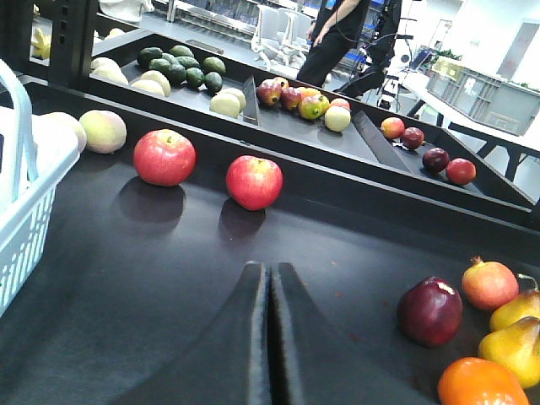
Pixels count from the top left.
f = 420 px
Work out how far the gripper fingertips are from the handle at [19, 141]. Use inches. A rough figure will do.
10 inches
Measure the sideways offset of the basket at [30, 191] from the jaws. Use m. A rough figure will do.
left: 0.18 meters
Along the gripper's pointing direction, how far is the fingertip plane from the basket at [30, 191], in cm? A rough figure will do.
20 centimeters
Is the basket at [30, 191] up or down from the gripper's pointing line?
down
